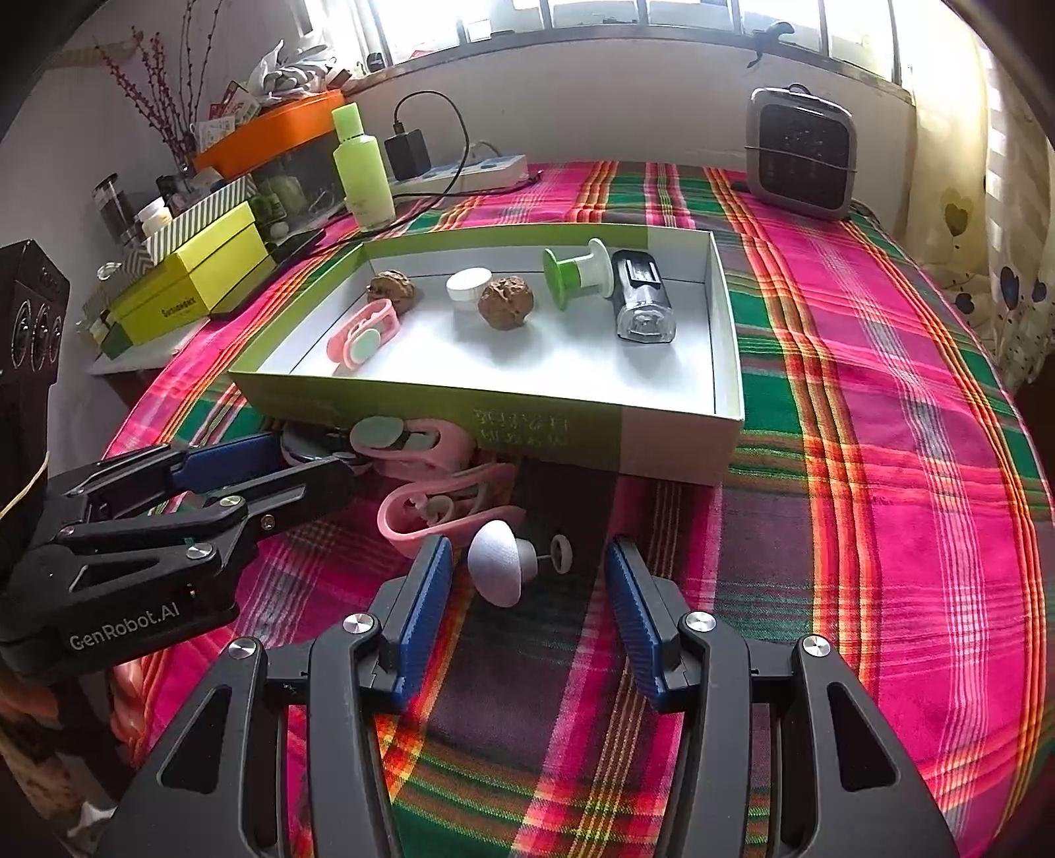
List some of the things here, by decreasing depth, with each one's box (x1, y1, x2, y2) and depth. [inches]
1. black power adapter: [384, 121, 432, 181]; 16.3 in
2. white power strip: [390, 154, 528, 195]; 15.5 in
3. light green bottle: [332, 104, 396, 230]; 12.8 in
4. brown walnut: [367, 271, 417, 316]; 8.8 in
5. pink plastic clip: [326, 299, 400, 370]; 8.4 in
6. white bottle cap: [446, 267, 493, 311]; 8.3 in
7. green suction cup hook: [543, 238, 614, 312]; 7.9 in
8. brown walnut: [477, 276, 534, 331]; 7.5 in
9. green cardboard box: [229, 224, 744, 485]; 6.9 in
10. pink plastic clip: [350, 419, 476, 482]; 5.6 in
11. pink plastic clip: [377, 463, 526, 558]; 5.3 in
12. white suction cup hook: [467, 520, 572, 607]; 4.3 in

